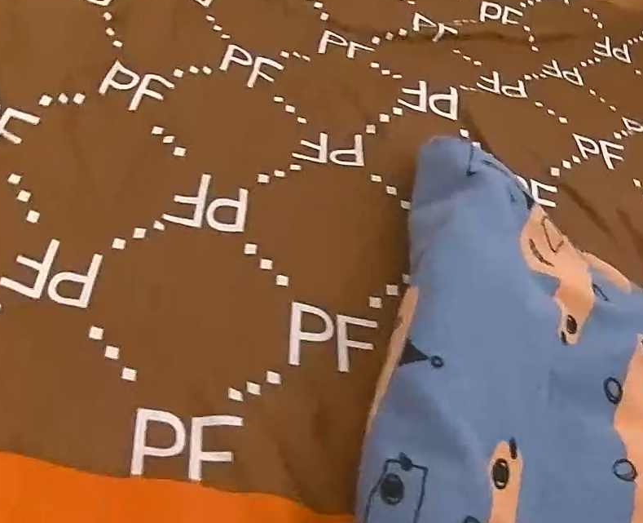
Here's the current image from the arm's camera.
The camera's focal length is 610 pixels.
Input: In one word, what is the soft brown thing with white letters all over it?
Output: Cover
Input: Has the spot at (x=213, y=192) got more than 5 in of space between it and the camera? Answer in JSON.
Output: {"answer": true}
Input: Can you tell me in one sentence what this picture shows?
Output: A piece of blue fabric with peach shapes and black line drawings, possibly a garment, lies on a brown cover printed with white PF letters and dotted lines, with an orange strip at the bottom left.
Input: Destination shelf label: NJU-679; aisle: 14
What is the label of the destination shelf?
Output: NJU-679
Input: Is it the case that the brown cover located at (x=106, y=158) lies farther from the camera than the spot at (x=125, y=458)? Answer in JSON.
Output: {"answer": true}
Input: Compute the norm of the vector from the brown cover located at (x=106, y=158) to the spot at (x=94, y=507). (in inches) Answer in JSON.
Output: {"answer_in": 5.8}
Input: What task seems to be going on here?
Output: Probably handling or folding laundry
